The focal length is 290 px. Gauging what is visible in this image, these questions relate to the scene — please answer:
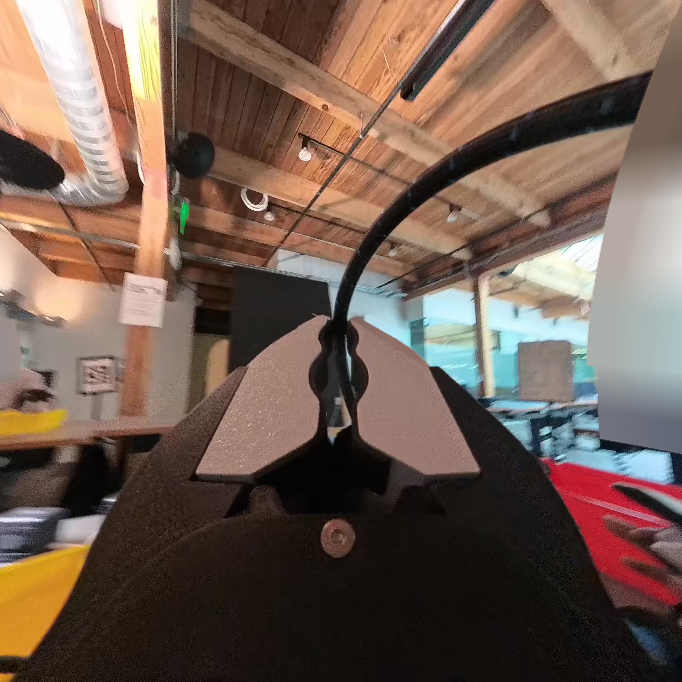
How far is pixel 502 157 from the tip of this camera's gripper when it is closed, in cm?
9.0

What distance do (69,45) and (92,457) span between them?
2.20m

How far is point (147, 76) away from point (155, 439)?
7.118 ft

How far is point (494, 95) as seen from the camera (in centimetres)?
247.9

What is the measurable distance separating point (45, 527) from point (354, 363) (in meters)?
0.64

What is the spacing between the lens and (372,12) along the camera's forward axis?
192.6cm

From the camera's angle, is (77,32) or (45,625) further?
(77,32)

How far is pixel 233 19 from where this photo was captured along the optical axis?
193.1 centimetres

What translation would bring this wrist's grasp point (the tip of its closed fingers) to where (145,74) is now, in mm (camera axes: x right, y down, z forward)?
(-1183, -1604, 1591)

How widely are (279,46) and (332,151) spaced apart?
1044 mm

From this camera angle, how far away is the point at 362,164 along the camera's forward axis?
10.653 feet

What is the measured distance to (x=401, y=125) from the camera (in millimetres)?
2654

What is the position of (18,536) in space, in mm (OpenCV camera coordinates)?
(-484, 294, 429)

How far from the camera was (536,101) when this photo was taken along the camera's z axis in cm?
251.9

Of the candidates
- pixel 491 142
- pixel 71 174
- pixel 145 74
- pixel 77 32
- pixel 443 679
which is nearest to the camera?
pixel 443 679

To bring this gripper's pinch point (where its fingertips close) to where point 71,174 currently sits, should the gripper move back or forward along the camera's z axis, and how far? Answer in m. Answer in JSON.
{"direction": "forward", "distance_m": 2.394}

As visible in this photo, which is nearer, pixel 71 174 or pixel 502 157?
pixel 502 157

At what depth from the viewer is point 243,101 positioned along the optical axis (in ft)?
8.30

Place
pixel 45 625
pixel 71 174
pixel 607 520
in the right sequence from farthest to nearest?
pixel 71 174 > pixel 607 520 > pixel 45 625

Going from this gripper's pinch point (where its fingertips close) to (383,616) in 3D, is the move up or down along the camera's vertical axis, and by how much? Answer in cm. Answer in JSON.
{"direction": "down", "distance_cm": 4.9}

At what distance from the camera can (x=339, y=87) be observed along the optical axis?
91.82 inches

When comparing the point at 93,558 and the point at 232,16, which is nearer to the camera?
the point at 93,558

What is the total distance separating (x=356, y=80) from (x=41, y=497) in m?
3.95

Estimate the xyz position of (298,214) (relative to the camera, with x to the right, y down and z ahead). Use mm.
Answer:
(-620, -1871, 4215)

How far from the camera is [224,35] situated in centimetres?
189.1

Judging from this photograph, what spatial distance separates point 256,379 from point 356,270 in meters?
0.06

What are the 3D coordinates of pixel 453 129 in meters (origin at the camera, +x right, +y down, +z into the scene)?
(1.106, -2.081, 2.815)
